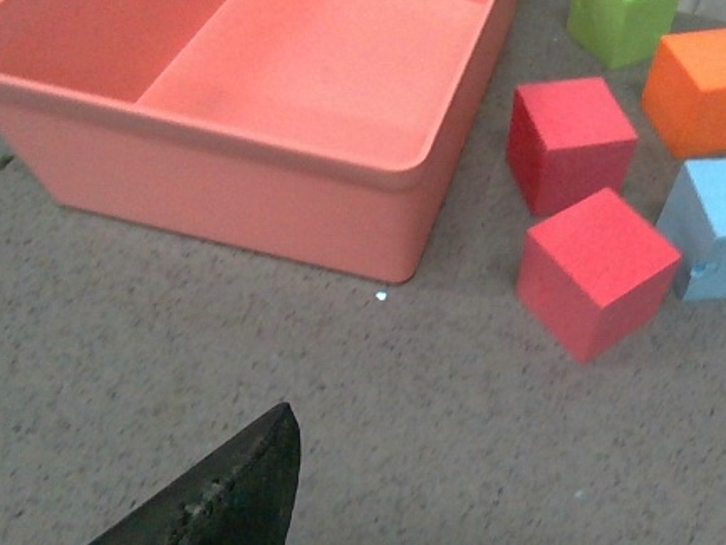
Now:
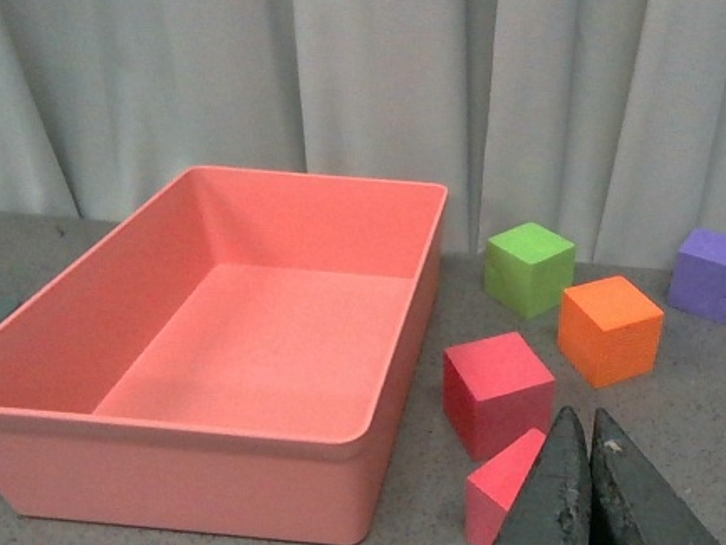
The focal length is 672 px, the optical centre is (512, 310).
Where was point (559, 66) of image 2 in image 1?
out of view
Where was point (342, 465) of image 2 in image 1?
[394, 196]
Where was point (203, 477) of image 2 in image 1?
[244, 189]
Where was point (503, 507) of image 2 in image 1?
[563, 267]
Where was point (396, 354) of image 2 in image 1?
[463, 81]
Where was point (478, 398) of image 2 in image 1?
[549, 146]
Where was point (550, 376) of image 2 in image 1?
[633, 134]
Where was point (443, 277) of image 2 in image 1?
[520, 7]
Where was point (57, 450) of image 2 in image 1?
[89, 138]
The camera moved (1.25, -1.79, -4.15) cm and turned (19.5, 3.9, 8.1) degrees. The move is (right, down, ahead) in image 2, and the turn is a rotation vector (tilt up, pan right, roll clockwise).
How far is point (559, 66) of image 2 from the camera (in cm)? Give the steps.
Match in image 1: out of view, so can't triangulate
Depth by eye ≈ 60.4 cm
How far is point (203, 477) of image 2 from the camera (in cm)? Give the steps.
Match in image 1: (244, 189)
Lens distortion: small
Without the rotation = (244, 189) rotated by (-19.5, -3.9, -8.1) degrees = (189, 463)
Shift in x = 189 - 203 = -14 px
Pixels from centre = 189 - 512 = -323 px
Depth = (focal length · move right - pixels from centre · move ahead) / shift = (672 · 1.25 - (-323) · (-4.15)) / (-14) = (840 - 1340.45) / (-14) = -500.45 / (-14) = 35.7 cm
